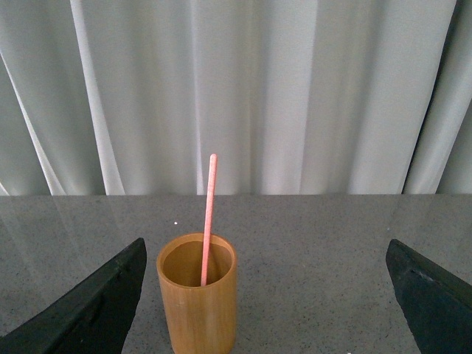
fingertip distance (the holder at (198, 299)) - 0.203 m.
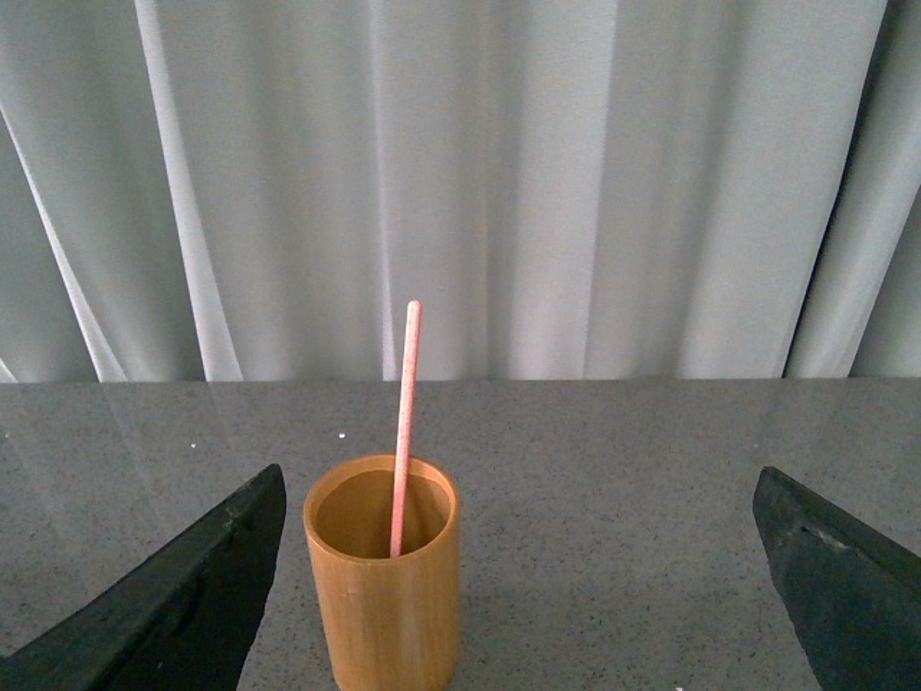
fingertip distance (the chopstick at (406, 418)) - 0.230 m.
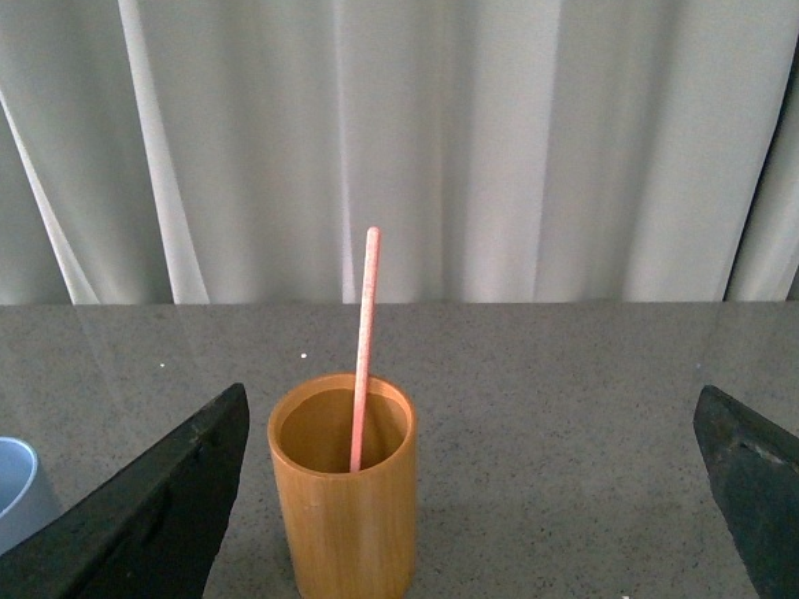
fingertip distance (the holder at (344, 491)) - 0.200 m.
